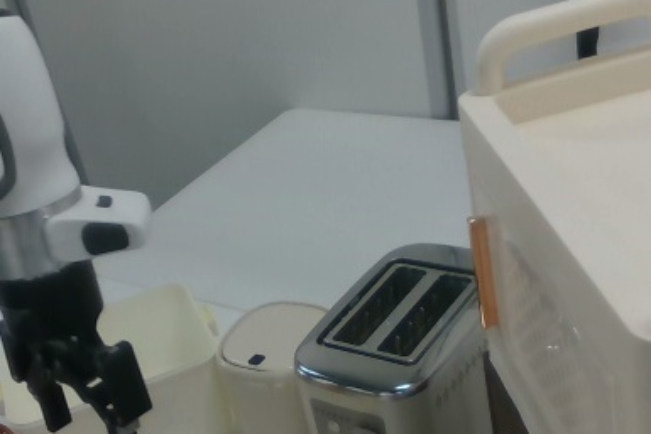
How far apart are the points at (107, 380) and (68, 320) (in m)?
0.052
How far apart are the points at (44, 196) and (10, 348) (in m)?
0.178
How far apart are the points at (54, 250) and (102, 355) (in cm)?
8.4
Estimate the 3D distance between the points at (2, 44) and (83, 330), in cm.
21.2
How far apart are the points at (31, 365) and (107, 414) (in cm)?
8.4
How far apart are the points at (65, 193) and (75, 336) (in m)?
0.108
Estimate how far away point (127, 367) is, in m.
0.748
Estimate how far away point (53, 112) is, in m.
0.696
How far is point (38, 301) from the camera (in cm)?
73.1
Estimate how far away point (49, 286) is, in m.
0.728
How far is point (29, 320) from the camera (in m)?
0.738
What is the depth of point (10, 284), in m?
0.739
